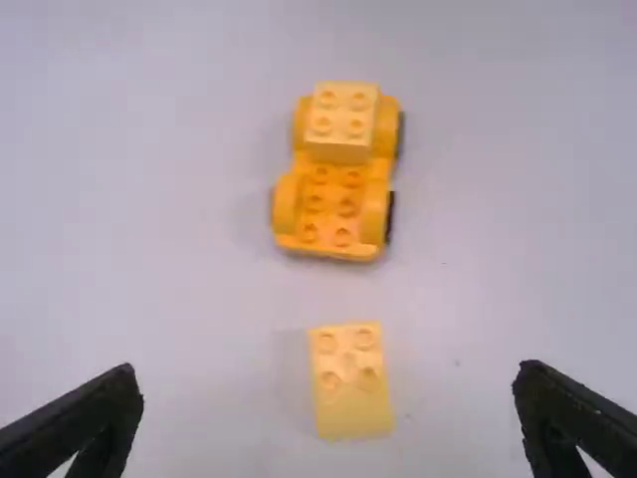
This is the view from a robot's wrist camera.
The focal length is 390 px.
width of the loose yellow block at column 353, row 408?
32 millimeters
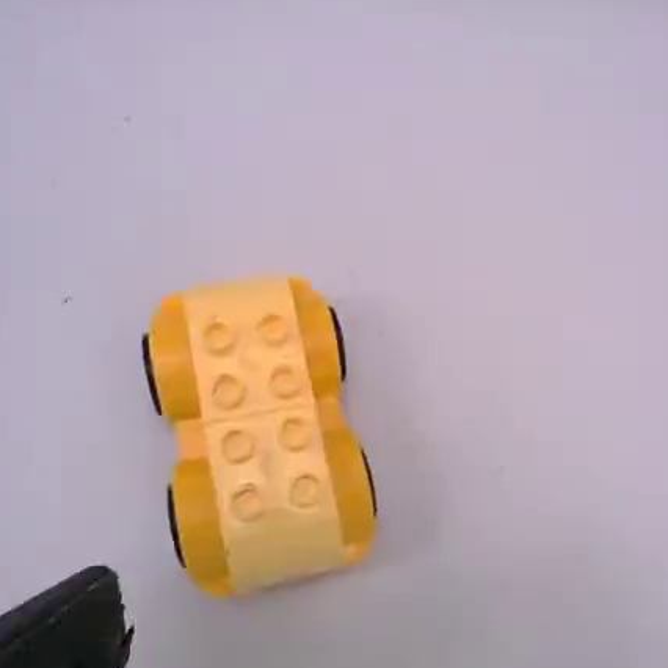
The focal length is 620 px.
width of the yellow car?
50 millimeters
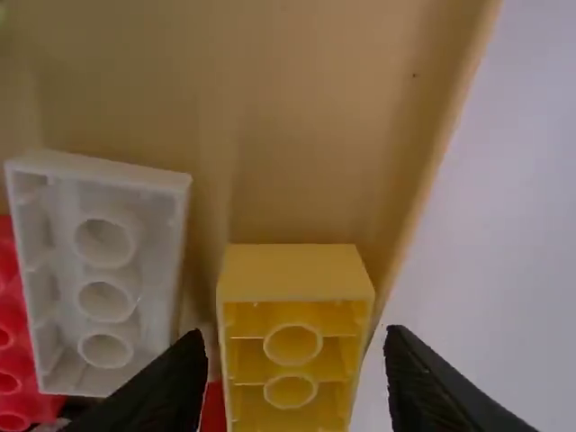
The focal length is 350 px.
width of the white block at column 105, row 270?
34 millimeters
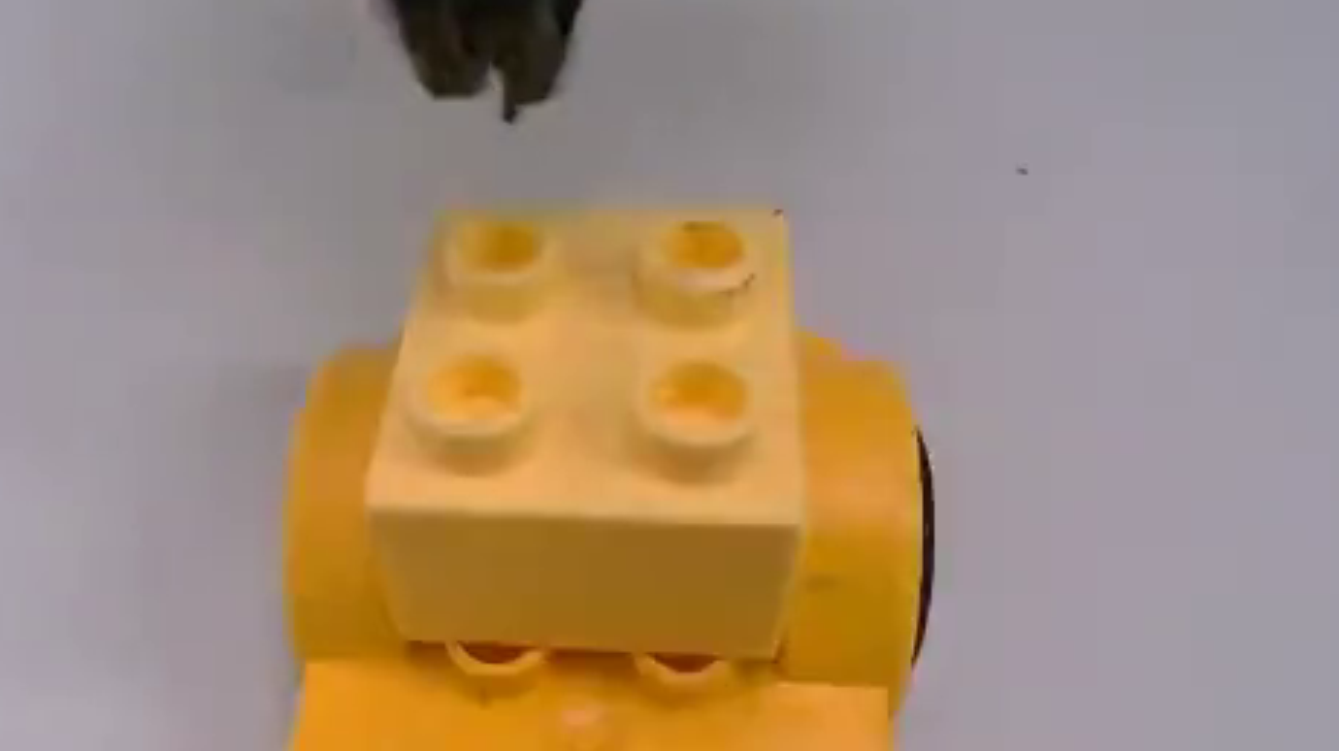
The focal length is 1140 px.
width of the paler yellow four-stud brick?
33 millimeters
